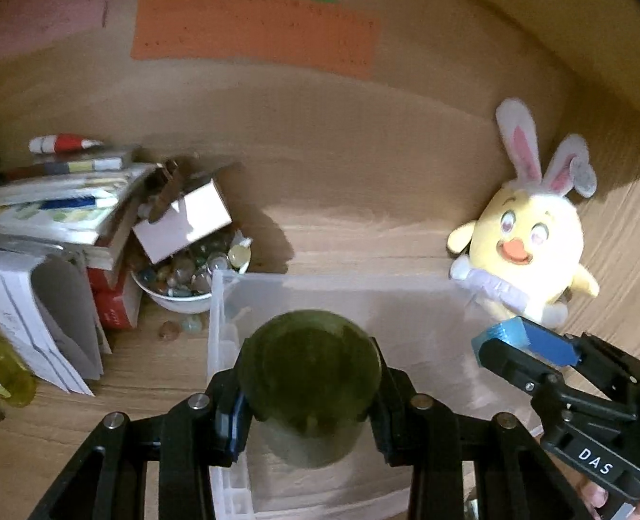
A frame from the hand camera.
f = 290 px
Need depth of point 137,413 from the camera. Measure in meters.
0.167
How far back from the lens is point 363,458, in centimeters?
18.4
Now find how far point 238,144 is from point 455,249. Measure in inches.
12.2
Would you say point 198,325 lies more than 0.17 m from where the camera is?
Yes.
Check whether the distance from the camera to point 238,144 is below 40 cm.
Yes.
